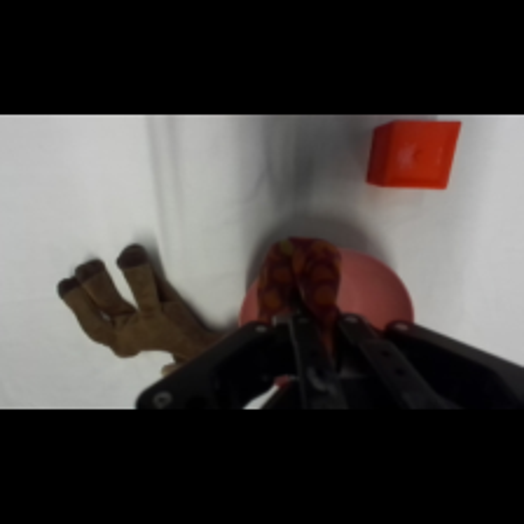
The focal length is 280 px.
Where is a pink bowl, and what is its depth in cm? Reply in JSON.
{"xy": [370, 291], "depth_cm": 32.1}
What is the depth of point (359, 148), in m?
0.295
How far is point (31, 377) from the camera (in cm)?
41.6
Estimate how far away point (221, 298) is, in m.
0.356
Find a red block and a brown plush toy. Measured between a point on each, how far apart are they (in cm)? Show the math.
Red block: pixel (417, 155), depth ~ 24.7 cm
Brown plush toy: pixel (160, 321), depth ~ 31.5 cm
Gap in the image plane ~ 29.6 cm
Depth gap = 31.5 - 24.7 = 6.8 cm
Distance = sqrt(gap in the image plane**2 + depth gap**2) = sqrt(29.6**2 + 6.8**2) = 30.4 cm
